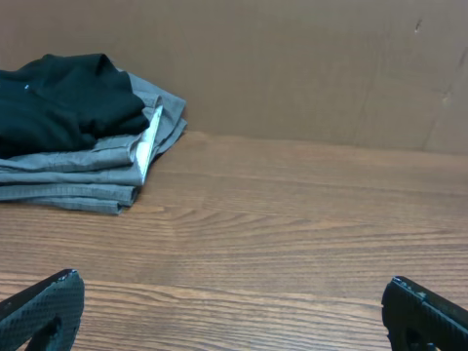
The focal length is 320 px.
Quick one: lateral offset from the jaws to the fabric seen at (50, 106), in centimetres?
left by 23.3

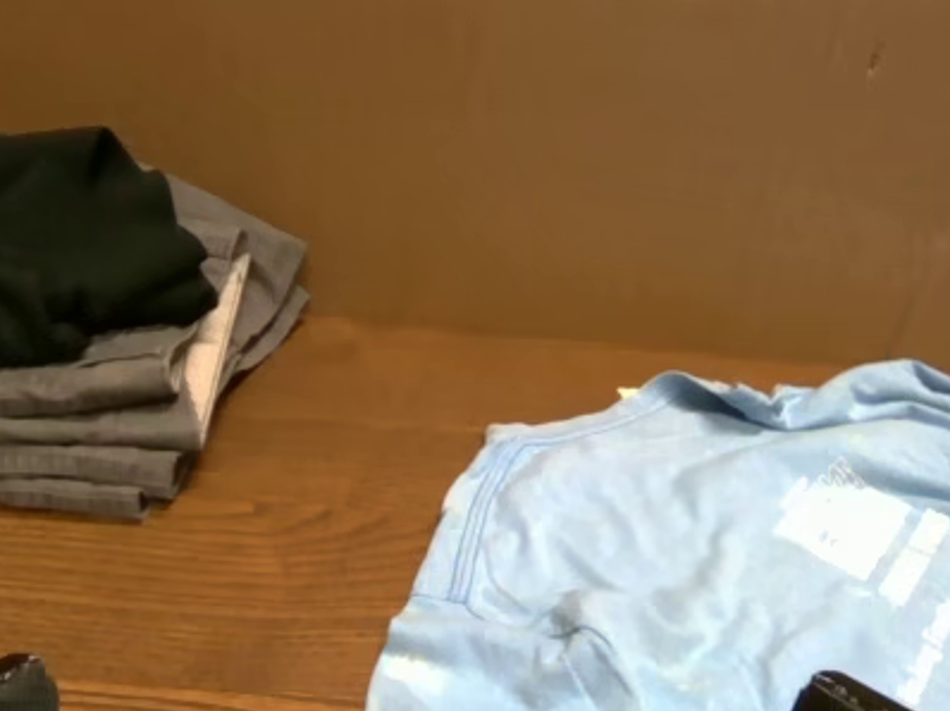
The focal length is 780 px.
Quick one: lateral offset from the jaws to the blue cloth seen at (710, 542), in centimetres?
right by 14.6

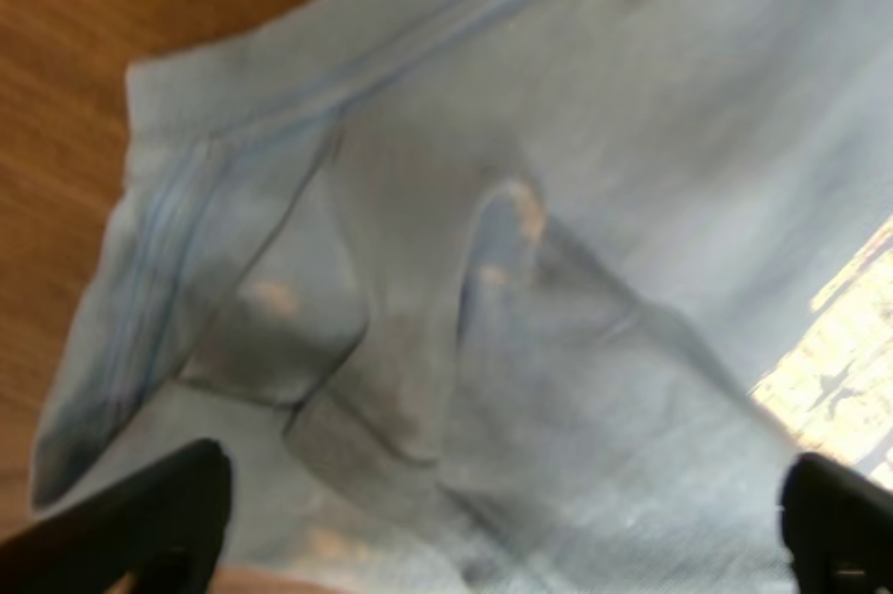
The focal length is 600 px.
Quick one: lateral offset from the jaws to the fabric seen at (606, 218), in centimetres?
right by 2.5

